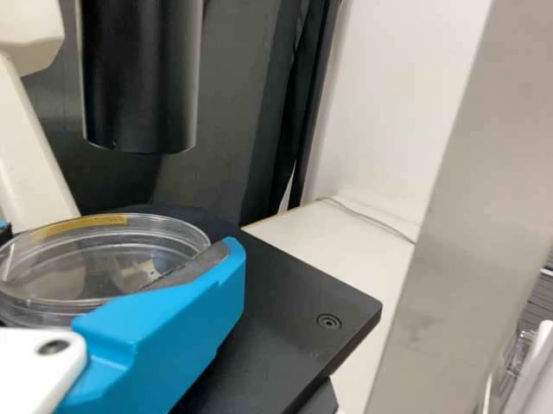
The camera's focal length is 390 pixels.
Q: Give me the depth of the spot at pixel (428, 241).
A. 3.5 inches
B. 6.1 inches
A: A
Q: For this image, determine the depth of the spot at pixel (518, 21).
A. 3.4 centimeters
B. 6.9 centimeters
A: B
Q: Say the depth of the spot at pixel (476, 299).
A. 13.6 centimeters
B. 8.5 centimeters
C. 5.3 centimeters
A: B
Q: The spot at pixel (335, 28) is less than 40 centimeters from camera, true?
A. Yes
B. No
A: B
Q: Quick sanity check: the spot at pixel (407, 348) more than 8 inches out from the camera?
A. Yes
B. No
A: B
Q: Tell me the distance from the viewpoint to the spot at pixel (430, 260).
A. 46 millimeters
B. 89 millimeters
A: B
